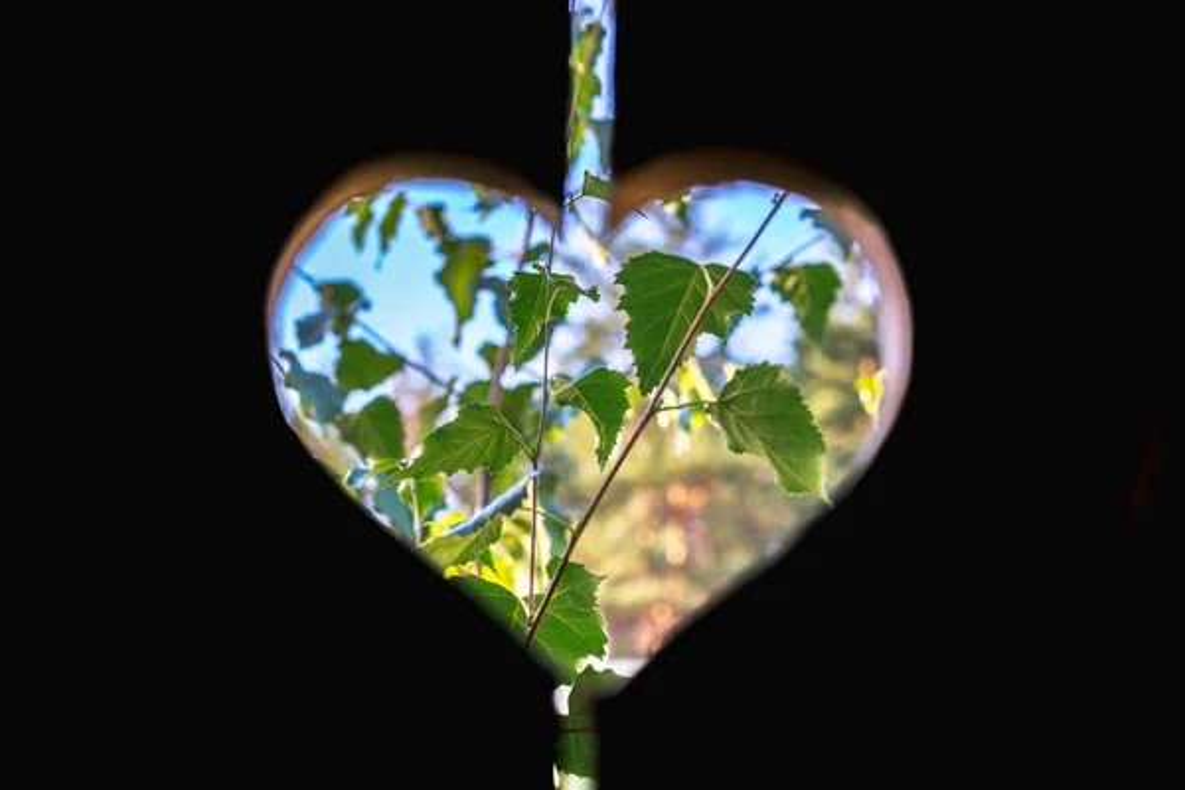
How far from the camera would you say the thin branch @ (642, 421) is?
0.484m
